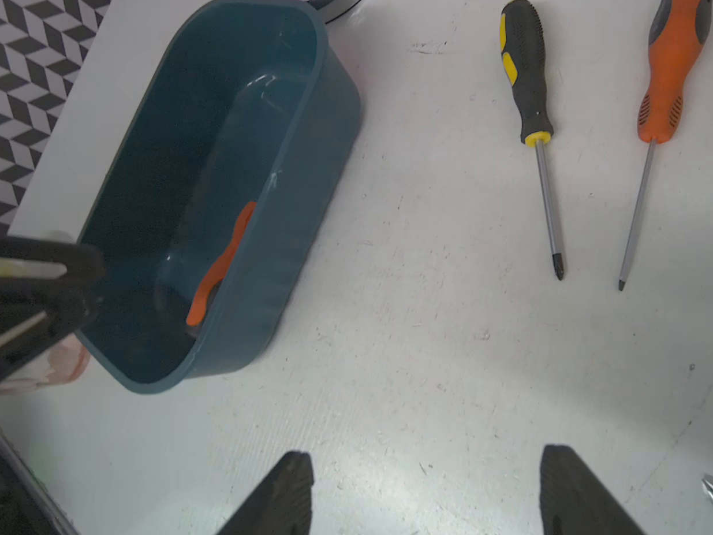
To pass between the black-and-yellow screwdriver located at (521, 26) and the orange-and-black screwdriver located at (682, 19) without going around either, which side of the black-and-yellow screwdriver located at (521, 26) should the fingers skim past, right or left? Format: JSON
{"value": "right"}
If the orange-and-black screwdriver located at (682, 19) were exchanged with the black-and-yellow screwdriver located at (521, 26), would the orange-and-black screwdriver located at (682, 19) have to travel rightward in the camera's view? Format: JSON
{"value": "no"}
